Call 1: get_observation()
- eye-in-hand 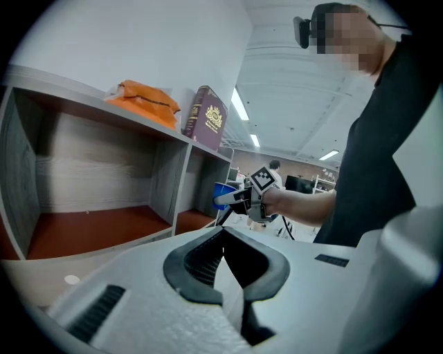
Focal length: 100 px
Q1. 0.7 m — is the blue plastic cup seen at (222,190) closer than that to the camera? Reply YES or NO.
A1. YES

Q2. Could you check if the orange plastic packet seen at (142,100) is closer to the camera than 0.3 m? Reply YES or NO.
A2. YES

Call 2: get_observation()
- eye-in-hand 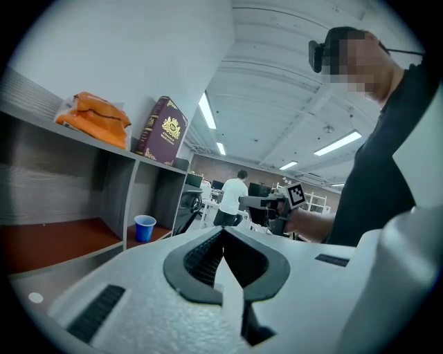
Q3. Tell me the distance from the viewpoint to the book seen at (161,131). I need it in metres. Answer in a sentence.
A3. From the viewpoint of this photo, the book seen at (161,131) is 0.31 m away.

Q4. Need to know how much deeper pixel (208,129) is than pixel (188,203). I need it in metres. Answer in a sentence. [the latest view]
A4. The difference in camera distance, pixel (208,129) minus pixel (188,203), is 2.40 m.

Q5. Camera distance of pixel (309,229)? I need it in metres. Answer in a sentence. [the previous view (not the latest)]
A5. From the lens, pixel (309,229) is about 2.72 m away.

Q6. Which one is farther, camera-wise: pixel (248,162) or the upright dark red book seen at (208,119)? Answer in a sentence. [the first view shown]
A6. Comparing the upright dark red book seen at (208,119) and pixel (248,162), the more distant object is pixel (248,162).

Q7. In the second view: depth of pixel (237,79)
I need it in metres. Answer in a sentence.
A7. The range from the camera to pixel (237,79) is 1.30 m.

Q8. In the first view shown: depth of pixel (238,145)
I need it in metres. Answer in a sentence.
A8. The distance between the lens and pixel (238,145) is 4.33 m.

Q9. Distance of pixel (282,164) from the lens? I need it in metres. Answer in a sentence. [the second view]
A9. Seen from the camera, pixel (282,164) lies at a depth of 4.07 m.

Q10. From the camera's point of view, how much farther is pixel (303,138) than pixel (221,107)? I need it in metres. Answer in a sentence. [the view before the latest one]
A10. The difference in camera distance, pixel (303,138) minus pixel (221,107), is 2.37 m.

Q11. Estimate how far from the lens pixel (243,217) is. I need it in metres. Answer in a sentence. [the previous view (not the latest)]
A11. Along the camera's viewing axis, pixel (243,217) is 2.81 m out.

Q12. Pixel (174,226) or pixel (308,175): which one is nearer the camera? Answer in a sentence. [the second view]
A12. In the depth comparison of pixel (174,226) and pixel (308,175), the closer one is pixel (174,226).

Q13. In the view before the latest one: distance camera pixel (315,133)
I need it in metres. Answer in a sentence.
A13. The distance from the camera to pixel (315,133) comes out to 2.05 m.

